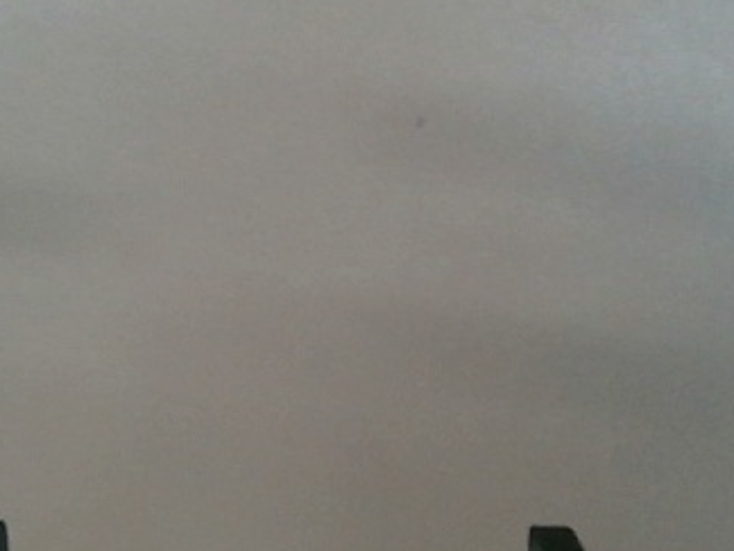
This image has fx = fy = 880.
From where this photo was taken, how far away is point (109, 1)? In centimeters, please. The camera is 36.2 cm from point (109, 1).
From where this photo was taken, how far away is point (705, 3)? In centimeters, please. The camera is 38.3 cm from point (705, 3).
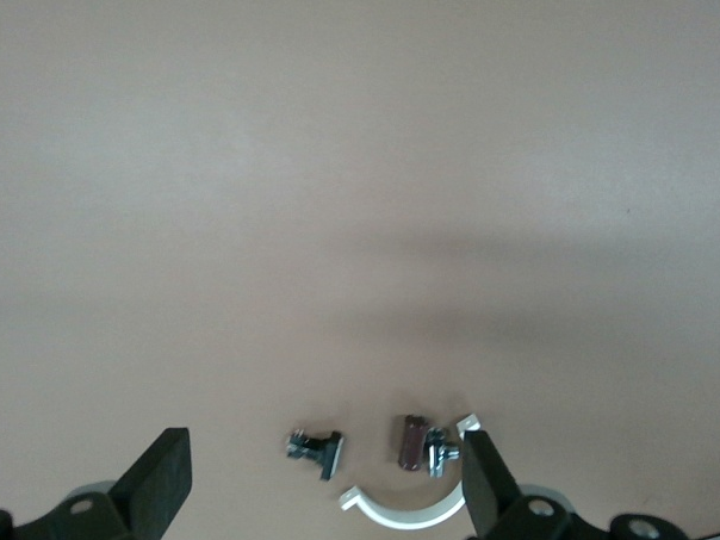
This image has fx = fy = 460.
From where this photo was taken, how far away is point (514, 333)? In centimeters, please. The camera is 56.0 cm from point (514, 333).
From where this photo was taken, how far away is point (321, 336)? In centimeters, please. The camera is 55.1 cm from point (321, 336).
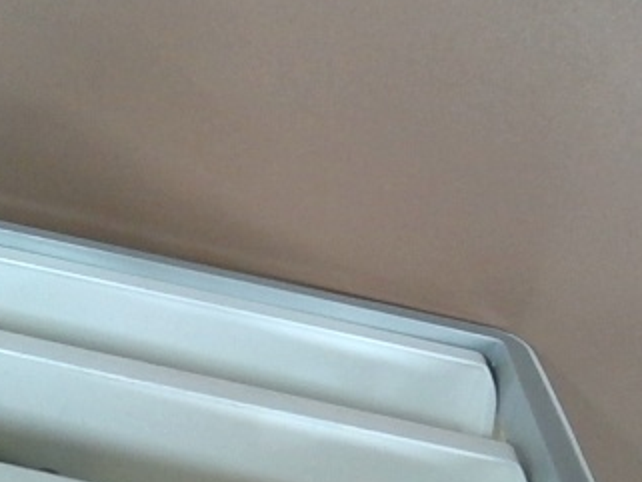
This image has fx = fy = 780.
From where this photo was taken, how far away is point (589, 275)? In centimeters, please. The camera is 31.2 cm from point (589, 275).
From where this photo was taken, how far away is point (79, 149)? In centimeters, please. The camera is 31.3 cm from point (79, 149).
